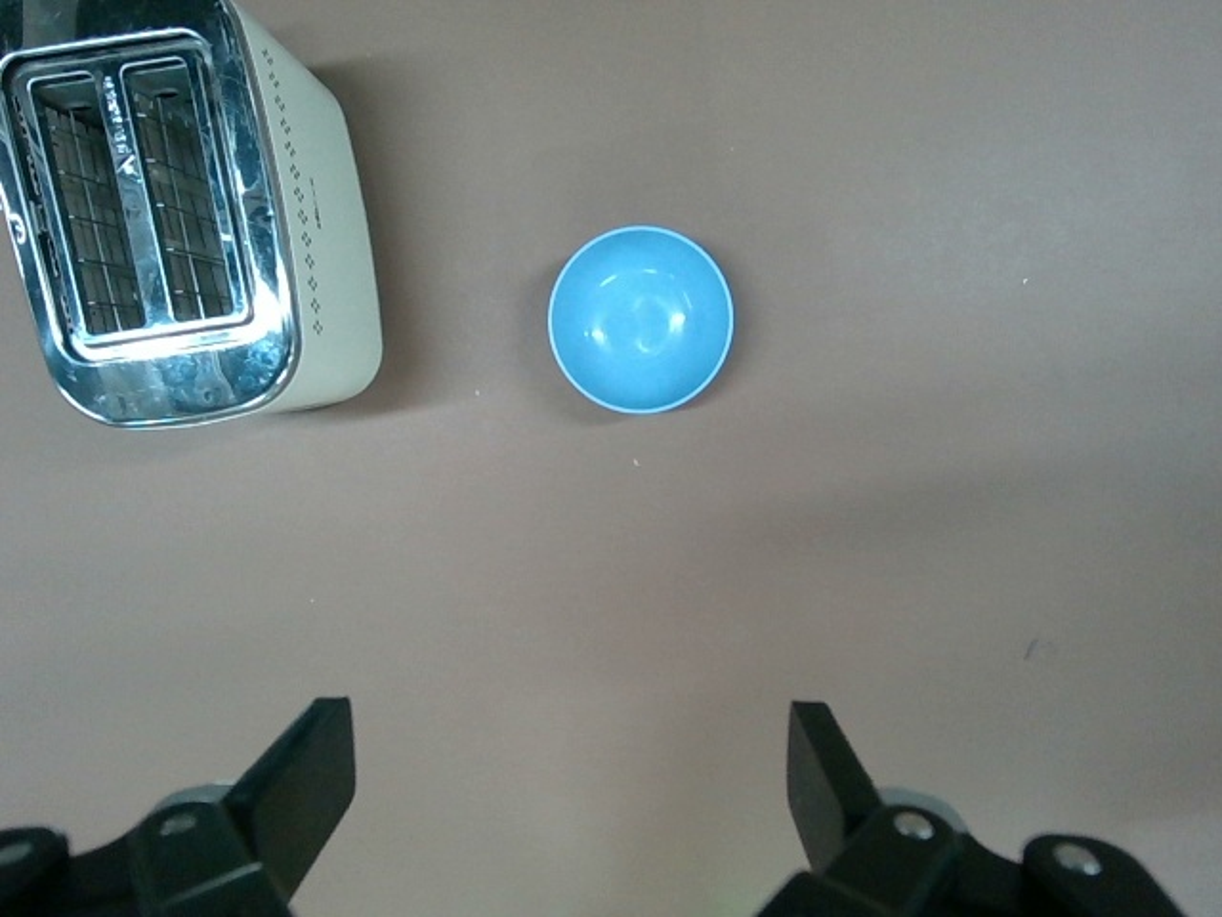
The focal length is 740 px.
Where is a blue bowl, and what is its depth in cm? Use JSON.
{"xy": [642, 310], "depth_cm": 57.2}
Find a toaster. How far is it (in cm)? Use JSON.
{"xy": [180, 186], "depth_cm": 43.8}
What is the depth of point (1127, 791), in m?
0.641
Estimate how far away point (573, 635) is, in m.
0.626
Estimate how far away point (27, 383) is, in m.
0.599
